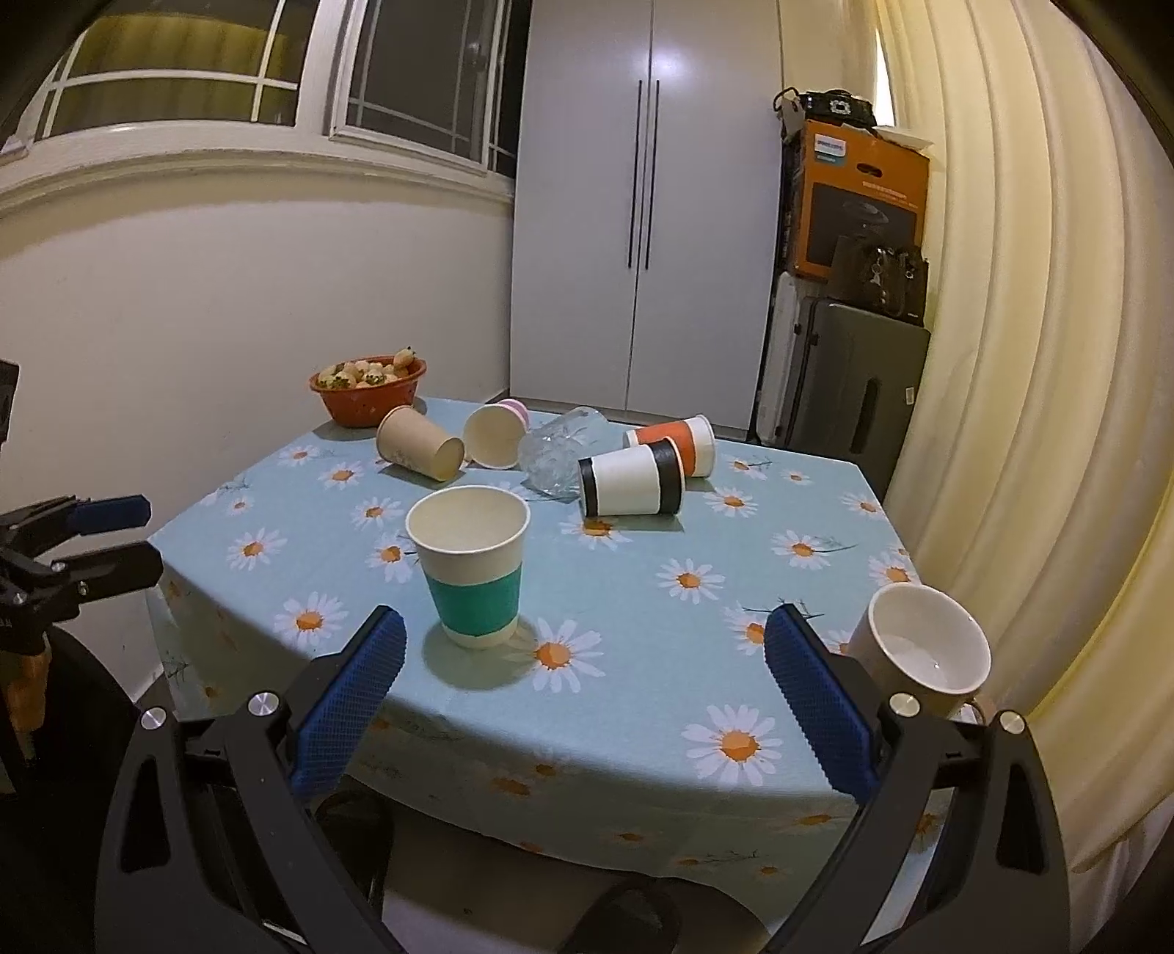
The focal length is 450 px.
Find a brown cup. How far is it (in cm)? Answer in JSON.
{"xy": [409, 439], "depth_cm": 46.4}
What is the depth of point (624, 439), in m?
0.499
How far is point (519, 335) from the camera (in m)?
1.780
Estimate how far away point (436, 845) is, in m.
0.453
